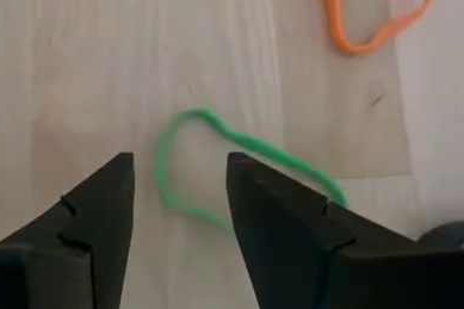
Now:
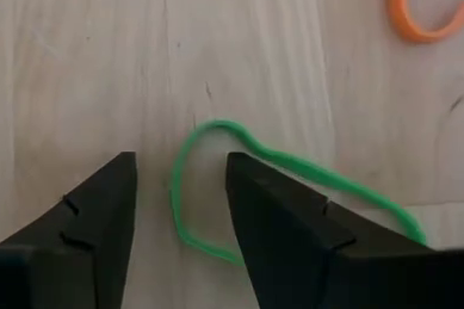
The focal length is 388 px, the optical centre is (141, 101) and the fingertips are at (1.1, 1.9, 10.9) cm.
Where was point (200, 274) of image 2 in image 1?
[181, 230]
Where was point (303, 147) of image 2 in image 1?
[260, 131]
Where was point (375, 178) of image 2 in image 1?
[313, 156]
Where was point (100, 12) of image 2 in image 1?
[104, 21]
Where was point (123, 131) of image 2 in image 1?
[120, 115]
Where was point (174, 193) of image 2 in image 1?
[160, 167]
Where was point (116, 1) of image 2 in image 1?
[117, 13]
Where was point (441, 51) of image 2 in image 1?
[366, 61]
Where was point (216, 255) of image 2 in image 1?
[197, 216]
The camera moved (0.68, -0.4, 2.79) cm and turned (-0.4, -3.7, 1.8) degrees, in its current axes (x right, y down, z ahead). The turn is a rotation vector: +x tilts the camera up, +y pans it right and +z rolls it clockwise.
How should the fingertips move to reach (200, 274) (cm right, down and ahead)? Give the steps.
In image 1: (181, 230)
Lens distortion: small
With the camera's turn undone = (181, 230) rotated by (0.4, 3.7, -1.8) degrees = (210, 226)
Parallax in y = 226 - 274 = -48 px
Pixels from centre = 226 - 101 = 125 px
Depth = (focal length × move down - pixels from centre × move ahead) / parallax = (388 × (-0.4) - 125 × 2.79) / (-48) = (-155.2 - 348.75) / (-48) = -503.95 / (-48) = 10.5 cm
Right of the camera = (x - centre x) × depth / focal length = (200 - 141) × 10.5 / 388 = 1.6 cm
Down from the camera = (y - centre y) × depth / focal length = (274 - 101) × 10.5 / 388 = 4.7 cm
Offset = (right, down, depth) - fingertips = (1.6, 4.7, 10.5) - (1.1, 1.9, 10.9) = (0.5, 2.8, -0.4) cm
Between the fingers? no
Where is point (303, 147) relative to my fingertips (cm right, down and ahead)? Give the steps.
In image 1: (260, 131)
Lens distortion: small
With the camera's turn undone = (260, 131) rotated by (0.4, 3.7, -1.8) degrees = (289, 125)
Parallax in y = 125 - 147 = -22 px
Pixels from centre = 125 - 101 = 24 px
Depth = (focal length × move down - pixels from centre × move ahead) / parallax = (388 × (-0.4) - 24 × 2.79) / (-22) = (-155.2 - 66.96) / (-22) = -222.16 / (-22) = 10.1 cm
Right of the camera = (x - centre x) × depth / focal length = (303 - 141) × 10.1 / 388 = 4.2 cm
Down from the camera = (y - centre y) × depth / focal length = (147 - 101) × 10.1 / 388 = 1.2 cm
Offset = (right, down, depth) - fingertips = (4.2, 1.2, 10.1) - (1.1, 1.9, 10.9) = (3.1, -0.7, -0.8) cm
Between the fingers? maybe
